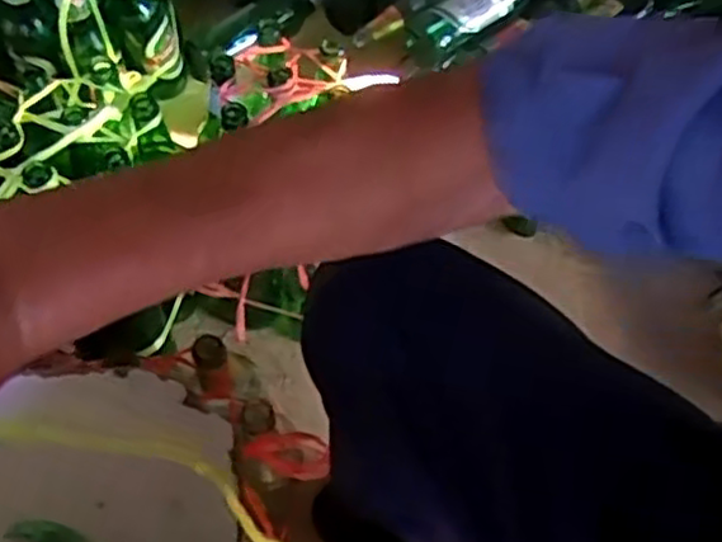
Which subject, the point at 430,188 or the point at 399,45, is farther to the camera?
the point at 399,45

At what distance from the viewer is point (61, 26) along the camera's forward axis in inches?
35.36

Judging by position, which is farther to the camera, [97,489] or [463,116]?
[97,489]

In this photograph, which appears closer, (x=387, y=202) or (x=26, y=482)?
(x=387, y=202)

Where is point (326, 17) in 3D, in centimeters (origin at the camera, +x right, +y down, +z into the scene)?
(-4.8, -35.4, 113.2)

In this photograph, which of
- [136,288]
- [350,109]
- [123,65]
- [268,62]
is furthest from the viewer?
[123,65]

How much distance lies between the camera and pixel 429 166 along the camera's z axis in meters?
0.34

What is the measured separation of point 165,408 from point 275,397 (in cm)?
31.0

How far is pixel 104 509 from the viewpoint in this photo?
57.8 cm

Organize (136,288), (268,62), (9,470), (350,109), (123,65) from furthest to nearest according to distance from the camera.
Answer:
(123,65), (268,62), (9,470), (350,109), (136,288)

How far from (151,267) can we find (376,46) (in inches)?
31.31

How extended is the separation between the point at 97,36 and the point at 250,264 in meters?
0.68

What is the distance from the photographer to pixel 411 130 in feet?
1.09

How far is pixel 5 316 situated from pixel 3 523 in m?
0.33

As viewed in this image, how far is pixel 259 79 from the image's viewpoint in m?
0.83

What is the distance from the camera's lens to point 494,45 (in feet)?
3.45

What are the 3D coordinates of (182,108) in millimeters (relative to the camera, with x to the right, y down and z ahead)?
(-235, -214, 1077)

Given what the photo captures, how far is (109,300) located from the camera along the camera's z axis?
1.021ft

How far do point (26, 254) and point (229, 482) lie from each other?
1.038 ft

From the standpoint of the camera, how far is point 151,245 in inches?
12.13

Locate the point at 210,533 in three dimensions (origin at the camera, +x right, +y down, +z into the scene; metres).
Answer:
(-0.102, 0.177, 0.568)

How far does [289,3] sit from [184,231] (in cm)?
90.0

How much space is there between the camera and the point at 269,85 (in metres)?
0.83
